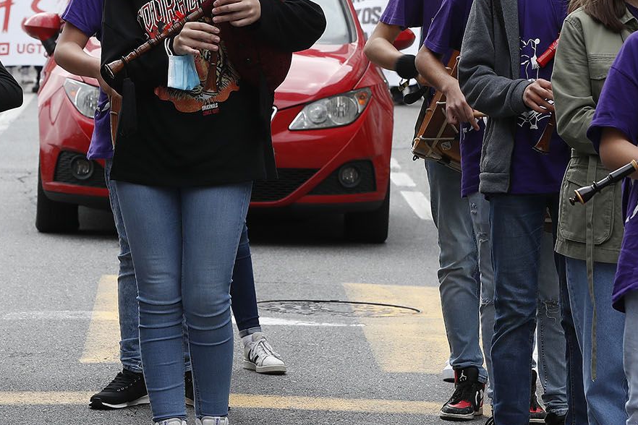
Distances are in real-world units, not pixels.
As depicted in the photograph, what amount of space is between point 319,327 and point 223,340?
2609 mm

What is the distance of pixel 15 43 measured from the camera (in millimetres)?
18839

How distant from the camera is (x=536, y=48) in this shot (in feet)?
19.2

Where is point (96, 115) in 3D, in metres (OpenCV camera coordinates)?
(-0.83, -0.36, 7.12)

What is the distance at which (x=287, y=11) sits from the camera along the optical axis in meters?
5.67

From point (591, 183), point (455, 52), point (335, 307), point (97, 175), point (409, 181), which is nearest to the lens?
point (591, 183)

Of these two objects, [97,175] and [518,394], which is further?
[97,175]

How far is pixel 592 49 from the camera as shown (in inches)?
203

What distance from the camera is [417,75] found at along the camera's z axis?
6361 mm

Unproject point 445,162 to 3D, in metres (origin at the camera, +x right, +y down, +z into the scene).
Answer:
(0.44, -0.17, 6.70)

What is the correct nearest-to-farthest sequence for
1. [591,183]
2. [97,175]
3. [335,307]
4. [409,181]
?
[591,183], [335,307], [97,175], [409,181]

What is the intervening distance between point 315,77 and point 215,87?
17.0 ft

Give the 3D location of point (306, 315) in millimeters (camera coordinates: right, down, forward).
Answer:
(-58, 471, 8804)

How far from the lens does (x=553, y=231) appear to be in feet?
19.5

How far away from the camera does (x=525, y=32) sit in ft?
19.2

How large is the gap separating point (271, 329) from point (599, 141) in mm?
3847

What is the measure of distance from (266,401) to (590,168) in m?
2.21

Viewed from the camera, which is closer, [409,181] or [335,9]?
[335,9]

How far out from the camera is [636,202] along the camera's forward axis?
15.6 ft

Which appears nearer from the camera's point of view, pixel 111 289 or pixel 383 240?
pixel 111 289

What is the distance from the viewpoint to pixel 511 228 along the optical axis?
5.84 metres

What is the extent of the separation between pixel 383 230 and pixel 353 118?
2.60 ft

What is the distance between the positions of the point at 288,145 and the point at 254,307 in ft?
9.87
